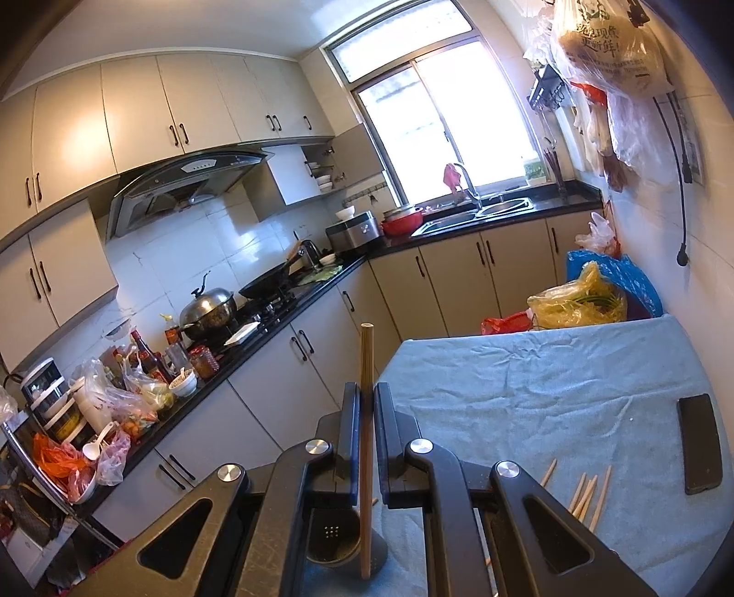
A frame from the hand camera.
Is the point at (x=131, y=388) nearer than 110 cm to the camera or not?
yes
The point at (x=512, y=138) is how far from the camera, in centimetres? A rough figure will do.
143 cm
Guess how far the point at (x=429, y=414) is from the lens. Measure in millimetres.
473 mm
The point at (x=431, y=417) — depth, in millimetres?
463 mm
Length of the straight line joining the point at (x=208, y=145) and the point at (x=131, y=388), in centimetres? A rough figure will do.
116 cm
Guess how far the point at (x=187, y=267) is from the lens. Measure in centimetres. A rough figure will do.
132 cm
